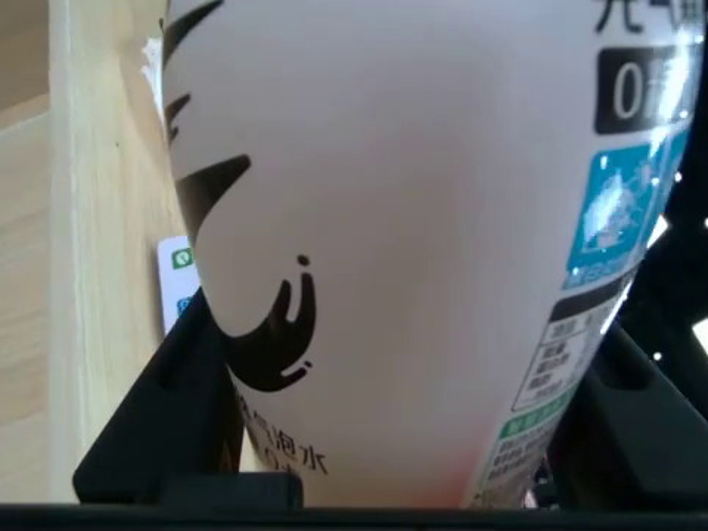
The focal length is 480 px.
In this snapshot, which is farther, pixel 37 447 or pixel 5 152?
pixel 5 152

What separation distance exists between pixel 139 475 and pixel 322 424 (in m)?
0.03

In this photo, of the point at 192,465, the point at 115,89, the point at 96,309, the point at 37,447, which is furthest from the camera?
the point at 115,89

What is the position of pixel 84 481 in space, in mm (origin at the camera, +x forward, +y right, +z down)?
(65, -37, 29)

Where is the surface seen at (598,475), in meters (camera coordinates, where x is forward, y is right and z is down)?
(0.074, 0.037, 0.032)

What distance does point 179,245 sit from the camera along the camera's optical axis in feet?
1.30

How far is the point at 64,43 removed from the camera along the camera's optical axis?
39.9 cm

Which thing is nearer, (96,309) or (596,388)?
(596,388)

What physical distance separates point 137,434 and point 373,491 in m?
0.04

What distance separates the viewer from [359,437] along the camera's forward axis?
0.224 ft

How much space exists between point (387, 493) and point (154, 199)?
42.7cm

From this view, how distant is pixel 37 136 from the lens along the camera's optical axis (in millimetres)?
355

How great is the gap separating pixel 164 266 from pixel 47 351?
12.2 cm

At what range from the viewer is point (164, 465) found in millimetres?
68

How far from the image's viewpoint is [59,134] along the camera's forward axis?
1.162ft

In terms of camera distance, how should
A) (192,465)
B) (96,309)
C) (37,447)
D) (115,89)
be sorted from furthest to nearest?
(115,89) > (96,309) > (37,447) > (192,465)

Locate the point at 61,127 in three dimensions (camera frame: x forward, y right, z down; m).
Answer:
(0.357, -0.219, -0.103)

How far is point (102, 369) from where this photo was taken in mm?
299

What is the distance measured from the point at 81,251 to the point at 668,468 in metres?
0.34

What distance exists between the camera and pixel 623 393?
0.256 ft

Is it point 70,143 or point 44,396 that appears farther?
point 70,143

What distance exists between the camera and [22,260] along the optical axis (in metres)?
0.31

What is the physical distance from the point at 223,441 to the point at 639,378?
0.232 feet
